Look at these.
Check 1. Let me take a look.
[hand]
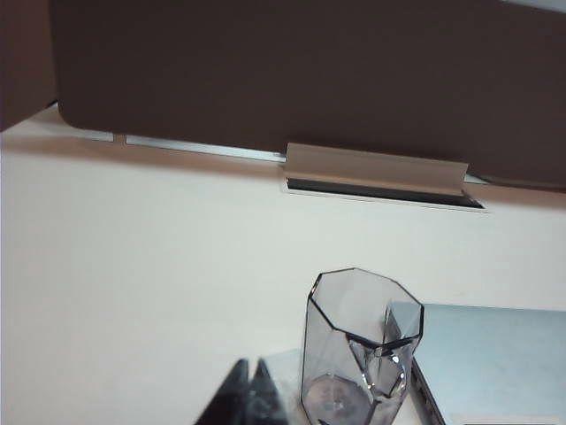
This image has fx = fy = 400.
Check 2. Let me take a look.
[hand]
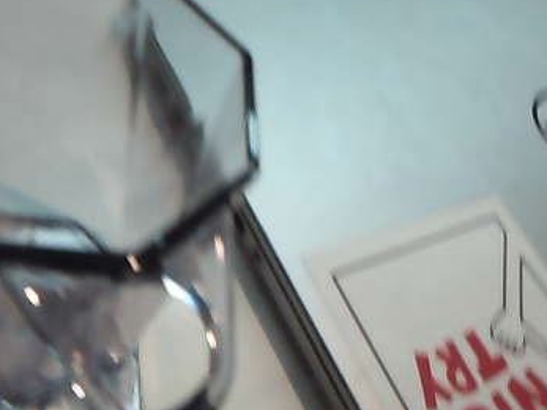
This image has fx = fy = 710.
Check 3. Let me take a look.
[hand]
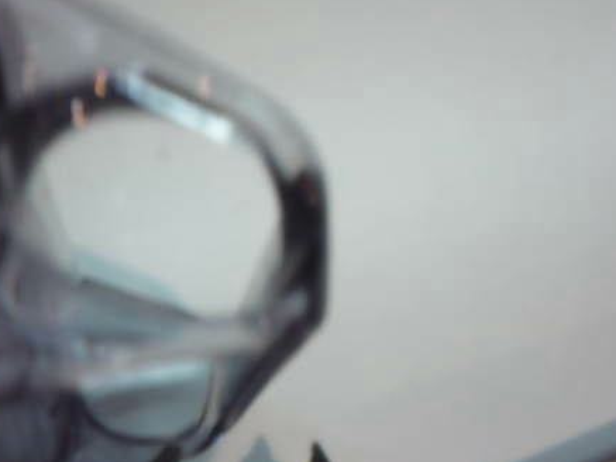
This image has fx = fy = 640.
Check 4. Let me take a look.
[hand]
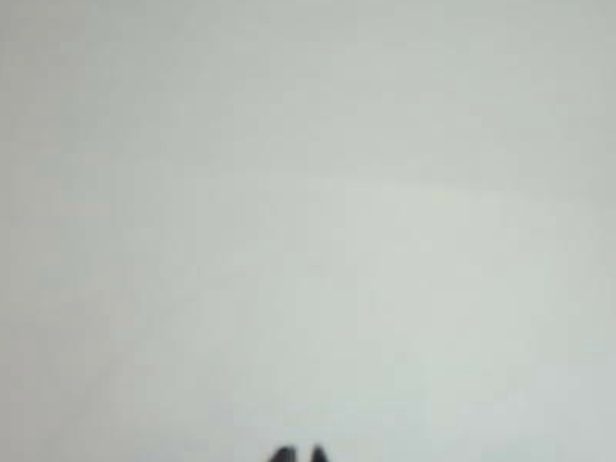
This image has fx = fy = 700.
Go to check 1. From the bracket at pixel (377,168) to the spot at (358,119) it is 10.7 cm.
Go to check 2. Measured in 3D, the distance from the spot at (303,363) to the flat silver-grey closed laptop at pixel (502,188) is 10.6 cm.
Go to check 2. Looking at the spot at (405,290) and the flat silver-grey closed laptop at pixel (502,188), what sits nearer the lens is the spot at (405,290).
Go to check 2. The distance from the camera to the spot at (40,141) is 24.3 cm.
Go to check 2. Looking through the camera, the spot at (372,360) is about 21.6 cm away.
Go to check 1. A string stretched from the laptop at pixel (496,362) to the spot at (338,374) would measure 18.7 cm.
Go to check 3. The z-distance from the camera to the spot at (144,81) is 17.0 cm.
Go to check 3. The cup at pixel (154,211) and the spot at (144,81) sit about 4.0 cm from each other.
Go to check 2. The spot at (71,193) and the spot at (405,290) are 11.5 cm apart.
